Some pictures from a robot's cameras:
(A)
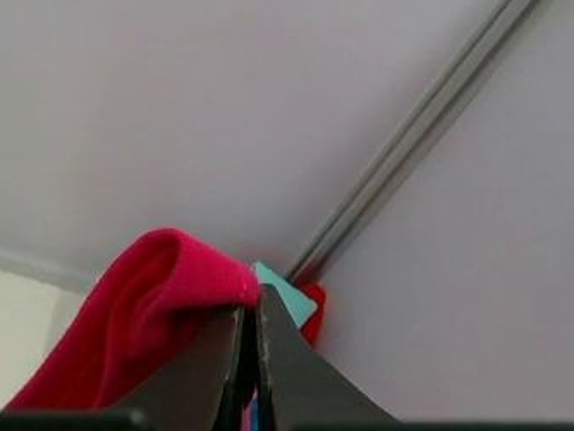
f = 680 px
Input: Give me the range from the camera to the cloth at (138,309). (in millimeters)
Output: Its depth is about 113 millimeters.
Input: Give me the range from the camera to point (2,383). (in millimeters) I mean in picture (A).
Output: About 707 millimeters from the camera.
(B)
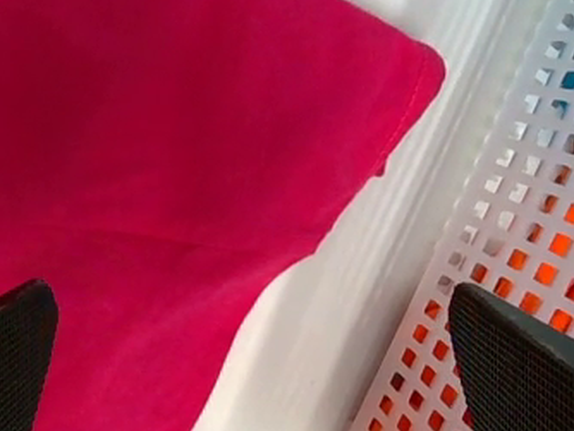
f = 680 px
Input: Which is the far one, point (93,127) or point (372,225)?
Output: Point (372,225) is further.
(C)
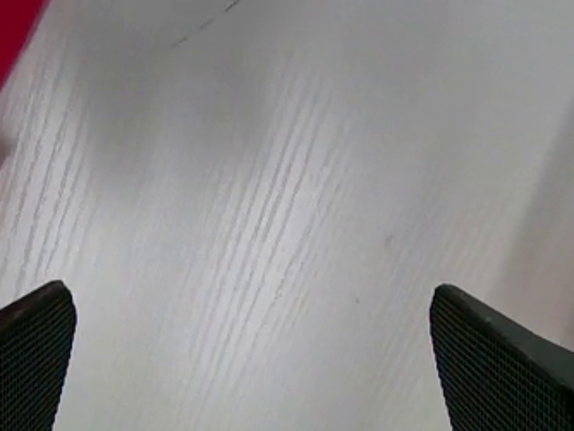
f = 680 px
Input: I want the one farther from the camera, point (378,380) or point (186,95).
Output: I think point (378,380).
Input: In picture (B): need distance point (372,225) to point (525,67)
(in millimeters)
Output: They're about 85 millimeters apart.
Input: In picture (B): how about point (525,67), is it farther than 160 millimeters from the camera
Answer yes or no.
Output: yes
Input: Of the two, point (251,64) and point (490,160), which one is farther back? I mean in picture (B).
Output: Looks like point (490,160).
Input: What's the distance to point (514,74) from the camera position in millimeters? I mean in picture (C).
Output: Approximately 258 millimeters.
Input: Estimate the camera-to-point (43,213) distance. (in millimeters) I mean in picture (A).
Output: 792 millimeters, roughly.
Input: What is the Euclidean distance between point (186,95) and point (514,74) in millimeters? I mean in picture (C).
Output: That's roughly 124 millimeters.
